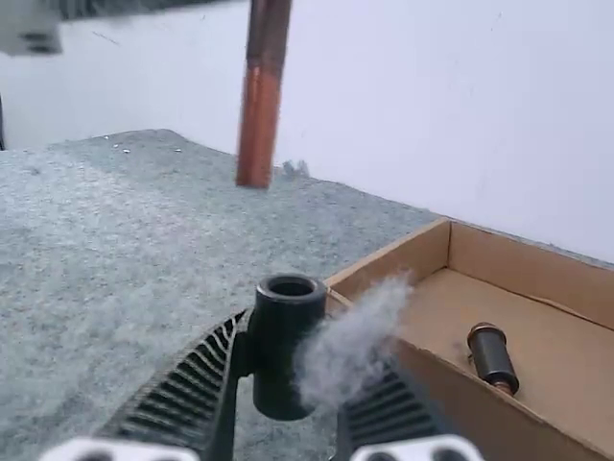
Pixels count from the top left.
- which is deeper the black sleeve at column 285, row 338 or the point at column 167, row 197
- The point at column 167, row 197 is further away.
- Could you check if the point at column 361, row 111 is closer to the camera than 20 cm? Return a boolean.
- false
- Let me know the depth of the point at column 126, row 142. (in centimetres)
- I'd estimate 60.4 cm.
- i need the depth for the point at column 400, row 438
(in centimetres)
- 8.3 cm, roughly.
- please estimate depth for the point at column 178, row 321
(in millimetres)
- About 259 mm from the camera.
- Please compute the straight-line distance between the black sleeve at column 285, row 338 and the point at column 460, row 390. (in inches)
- Roughly 4.0 in.
